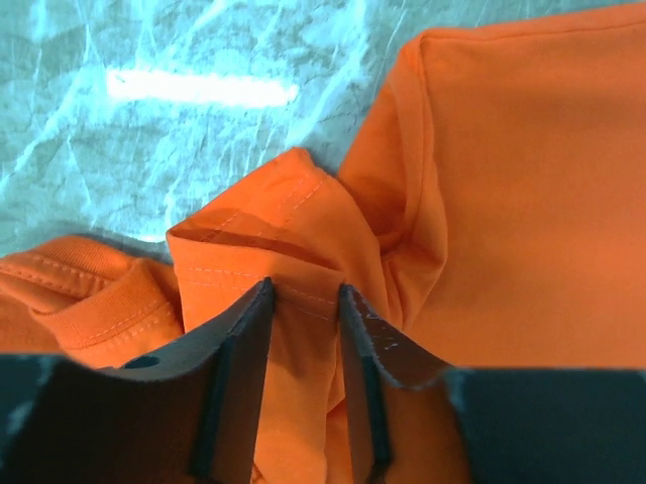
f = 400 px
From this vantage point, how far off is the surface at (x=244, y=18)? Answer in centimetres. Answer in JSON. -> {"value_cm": 15.1}
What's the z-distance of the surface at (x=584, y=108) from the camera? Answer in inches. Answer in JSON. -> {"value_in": 6.2}
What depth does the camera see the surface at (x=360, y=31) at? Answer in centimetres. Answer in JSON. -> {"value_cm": 15.2}
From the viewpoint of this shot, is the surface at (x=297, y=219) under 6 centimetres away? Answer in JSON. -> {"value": false}
